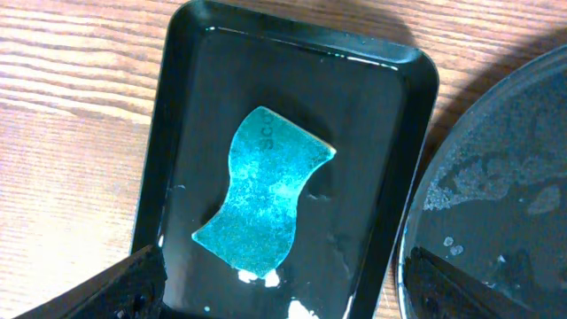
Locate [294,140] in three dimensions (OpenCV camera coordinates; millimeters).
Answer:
(6, -14, 204)

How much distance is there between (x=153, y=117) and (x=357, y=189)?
0.165 m

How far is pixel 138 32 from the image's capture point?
22.8cm

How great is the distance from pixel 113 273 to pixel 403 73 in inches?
8.84

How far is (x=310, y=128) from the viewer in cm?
23.3

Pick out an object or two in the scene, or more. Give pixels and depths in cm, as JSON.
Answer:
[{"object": "teal sponge", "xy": [264, 190], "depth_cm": 21.1}]

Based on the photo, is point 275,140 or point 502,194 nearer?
point 275,140

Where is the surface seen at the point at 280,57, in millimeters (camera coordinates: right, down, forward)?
(-5, -81, 227)

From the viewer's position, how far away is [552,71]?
0.221m

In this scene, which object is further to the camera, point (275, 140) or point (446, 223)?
point (446, 223)

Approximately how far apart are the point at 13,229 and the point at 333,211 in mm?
277

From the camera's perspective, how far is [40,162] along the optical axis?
24.1 cm

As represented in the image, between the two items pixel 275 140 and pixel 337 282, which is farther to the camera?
pixel 337 282

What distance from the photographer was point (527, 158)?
234 mm

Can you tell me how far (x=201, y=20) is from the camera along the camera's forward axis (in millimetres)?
213

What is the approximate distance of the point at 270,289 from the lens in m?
0.250

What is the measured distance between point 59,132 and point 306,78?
21.0cm

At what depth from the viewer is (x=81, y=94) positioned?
0.234m
